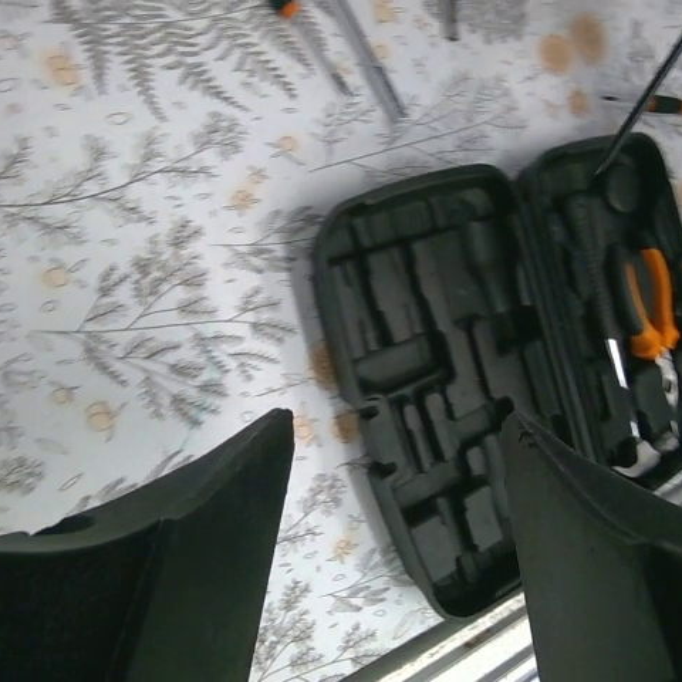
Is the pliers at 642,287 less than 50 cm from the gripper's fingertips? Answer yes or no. Yes
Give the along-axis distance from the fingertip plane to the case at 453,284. 16.2 cm
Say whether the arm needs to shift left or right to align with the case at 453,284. Right
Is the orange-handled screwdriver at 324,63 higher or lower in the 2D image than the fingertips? Higher
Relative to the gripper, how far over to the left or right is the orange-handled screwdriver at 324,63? Left 4.3 cm
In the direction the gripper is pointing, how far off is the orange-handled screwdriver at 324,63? 24.5 cm
